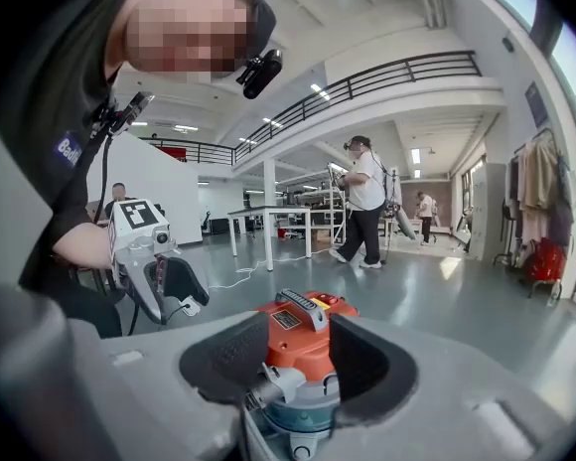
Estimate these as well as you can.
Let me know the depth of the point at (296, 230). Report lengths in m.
4.10 m from the camera.
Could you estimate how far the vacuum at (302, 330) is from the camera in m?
That's 0.24 m.
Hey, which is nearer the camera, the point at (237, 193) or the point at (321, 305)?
That would be the point at (321, 305).
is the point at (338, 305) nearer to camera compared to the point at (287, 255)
yes
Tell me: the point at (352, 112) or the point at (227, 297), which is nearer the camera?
The point at (227, 297) is the nearer one.
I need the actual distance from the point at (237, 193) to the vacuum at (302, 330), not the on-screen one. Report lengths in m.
About 6.80 m.
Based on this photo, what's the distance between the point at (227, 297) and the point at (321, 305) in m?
My estimate is 1.03 m.
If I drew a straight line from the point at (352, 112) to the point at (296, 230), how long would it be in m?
Best guess: 3.00 m.
